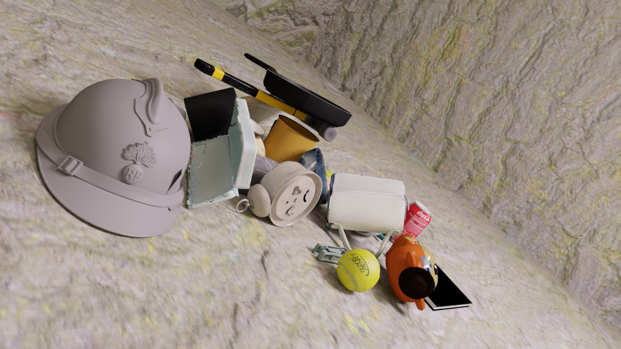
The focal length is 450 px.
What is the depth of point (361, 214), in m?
0.791
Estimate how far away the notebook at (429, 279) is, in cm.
95.9
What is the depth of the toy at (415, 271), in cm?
79.0
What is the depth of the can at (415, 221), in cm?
103.9
